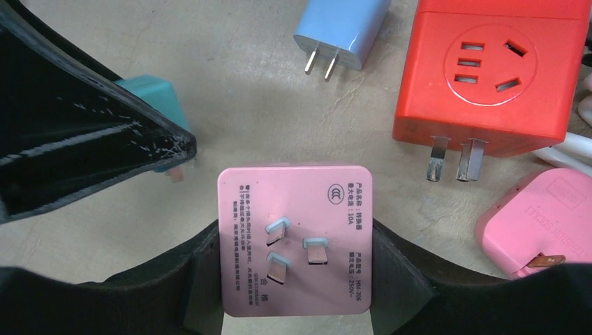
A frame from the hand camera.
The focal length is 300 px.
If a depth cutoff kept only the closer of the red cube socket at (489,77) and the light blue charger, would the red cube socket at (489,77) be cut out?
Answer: no
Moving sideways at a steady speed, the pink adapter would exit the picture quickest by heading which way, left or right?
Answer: right
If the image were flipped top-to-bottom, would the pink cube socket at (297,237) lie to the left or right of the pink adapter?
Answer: left
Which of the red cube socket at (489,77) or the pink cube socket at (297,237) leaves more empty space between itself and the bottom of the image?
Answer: the red cube socket
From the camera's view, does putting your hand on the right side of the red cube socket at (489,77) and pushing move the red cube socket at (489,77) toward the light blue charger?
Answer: yes
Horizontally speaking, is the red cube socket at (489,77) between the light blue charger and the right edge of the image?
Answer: yes
